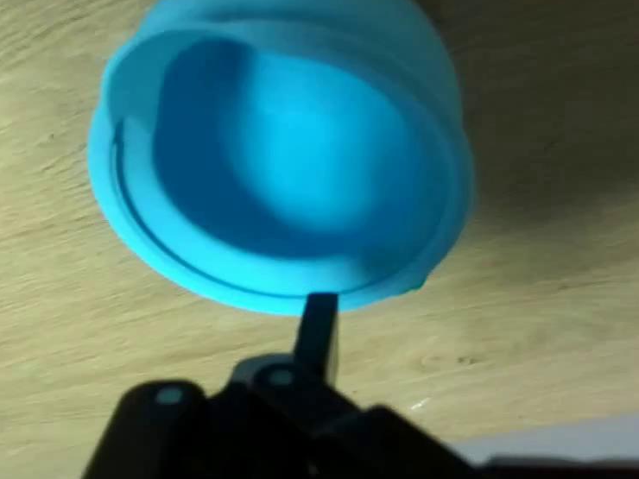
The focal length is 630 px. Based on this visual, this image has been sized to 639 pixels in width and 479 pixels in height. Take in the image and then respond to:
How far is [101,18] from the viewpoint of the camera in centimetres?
21.9

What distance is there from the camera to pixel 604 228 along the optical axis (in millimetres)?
272

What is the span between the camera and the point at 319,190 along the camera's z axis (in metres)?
0.204

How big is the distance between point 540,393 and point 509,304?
0.090 meters

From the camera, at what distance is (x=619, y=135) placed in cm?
23.8

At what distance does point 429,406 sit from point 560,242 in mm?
151

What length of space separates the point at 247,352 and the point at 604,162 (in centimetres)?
20.9

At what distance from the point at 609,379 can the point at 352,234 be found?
0.239 m

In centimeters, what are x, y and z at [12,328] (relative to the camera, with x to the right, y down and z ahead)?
(-16.0, 4.7, 34.8)

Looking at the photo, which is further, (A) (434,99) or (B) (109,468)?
(A) (434,99)

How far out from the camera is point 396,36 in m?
0.152

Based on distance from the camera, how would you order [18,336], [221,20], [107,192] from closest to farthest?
[221,20] < [107,192] < [18,336]

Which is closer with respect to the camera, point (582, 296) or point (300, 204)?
point (300, 204)

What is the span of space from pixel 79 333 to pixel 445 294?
7.67 inches

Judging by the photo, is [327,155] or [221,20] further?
[327,155]

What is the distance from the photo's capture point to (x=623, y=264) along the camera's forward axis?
287 millimetres

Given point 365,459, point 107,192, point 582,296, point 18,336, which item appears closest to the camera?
point 365,459

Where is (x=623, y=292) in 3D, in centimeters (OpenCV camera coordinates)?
(15.0, 2.6, 30.1)

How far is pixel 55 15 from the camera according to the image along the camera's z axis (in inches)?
8.63

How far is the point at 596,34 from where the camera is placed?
0.210 metres

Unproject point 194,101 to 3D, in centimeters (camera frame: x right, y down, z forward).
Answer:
(-3.6, -4.0, 19.0)

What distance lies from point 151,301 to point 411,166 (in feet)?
0.619

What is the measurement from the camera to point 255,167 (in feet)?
0.681
